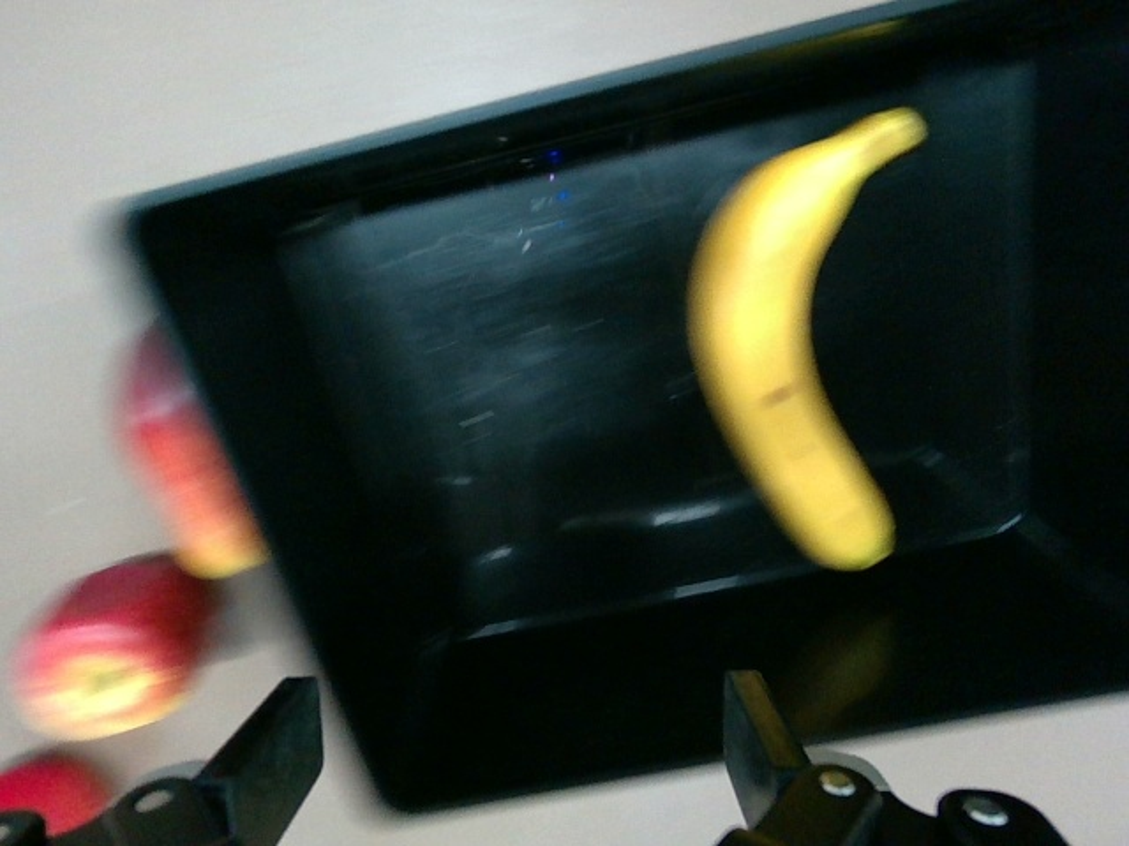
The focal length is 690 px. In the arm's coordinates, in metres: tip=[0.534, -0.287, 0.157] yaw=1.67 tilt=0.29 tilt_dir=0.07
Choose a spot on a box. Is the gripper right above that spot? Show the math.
Box: pixel (530, 404)
Spot straight below the gripper: (548, 436)
Gap right in the picture ≈ -0.008 m
Gap up in the picture ≈ 0.016 m
Picture right, in the arm's axes = (cos(yaw), sin(yaw)) = (cos(1.67), sin(1.67)) = (-0.099, 0.995)
Picture up, in the arm's axes = (-sin(yaw), cos(yaw)) = (-0.995, -0.099)
Move = gap right · picture right + gap up · picture up = -0.008 · (-0.099, 0.995) + 0.016 · (-0.995, -0.099) = (-0.015, -0.010) m
New position = tip + move = (0.534, -0.287) + (-0.015, -0.010) = (0.519, -0.297) m
Length of the move = √((-0.015)² + (-0.010)²) = 0.018 m
Lined up (within 0.02 m)? 0.018 < 0.02, so yes
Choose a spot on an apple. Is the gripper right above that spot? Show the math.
Apple: pixel (106, 644)
Spot straight below the gripper: (548, 436)
Gap right in the picture ≈ -0.190 m
Gap up in the picture ≈ -0.069 m
Picture right, in the arm's axes = (cos(yaw), sin(yaw)) = (cos(1.67), sin(1.67)) = (-0.099, 0.995)
Picture up, in the arm's axes = (-sin(yaw), cos(yaw)) = (-0.995, -0.099)
Move = gap right · picture right + gap up · picture up = -0.190 · (-0.099, 0.995) + (-0.069) · (-0.995, -0.099) = (0.087, -0.182) m
New position = tip + move = (0.534, -0.287) + (0.087, -0.182) = (0.621, -0.469) m
Length of the move = √(0.087² + (-0.182)²) = 0.202 m
Lined up (within 0.02 m)? 0.202 ≥ 0.02, so no
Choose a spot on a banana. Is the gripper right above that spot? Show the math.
Banana: pixel (785, 335)
Spot straight below the gripper: (548, 436)
Gap right in the picture ≈ 0.094 m
Gap up in the picture ≈ 0.053 m
Picture right, in the arm's axes = (cos(yaw), sin(yaw)) = (cos(1.67), sin(1.67)) = (-0.099, 0.995)
Picture up, in the arm's axes = (-sin(yaw), cos(yaw)) = (-0.995, -0.099)
Move = gap right · picture right + gap up · picture up = 0.094 · (-0.099, 0.995) + 0.053 · (-0.995, -0.099) = (-0.062, 0.088) m
New position = tip + move = (0.534, -0.287) + (-0.062, 0.088) = (0.472, -0.199) m
Length of the move = √((-0.062)² + 0.088²) = 0.108 m
Lined up (within 0.02 m)? 0.108 ≥ 0.02, so no
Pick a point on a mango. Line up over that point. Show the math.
Mango: pixel (175, 460)
Spot straight below the gripper: (548, 436)
Gap right in the picture ≈ -0.141 m
Gap up in the picture ≈ 0.015 m, after correcting for the viewing angle (in raw pixels, the point is below the landing spot)
Picture right, in the arm's axes = (cos(yaw), sin(yaw)) = (cos(1.67), sin(1.67)) = (-0.099, 0.995)
Picture up, in the arm's axes = (-sin(yaw), cos(yaw)) = (-0.995, -0.099)
Move = gap right · picture right + gap up · picture up = -0.141 · (-0.099, 0.995) + 0.015 · (-0.995, -0.099) = (-0.001, -0.142) m
New position = tip + move = (0.534, -0.287) + (-0.001, -0.142) = (0.533, -0.429) m
Length of the move = √((-0.001)² + (-0.142)²) = 0.142 m
Lined up before the move (within 0.02 m)? 0.142 ≥ 0.02, so no
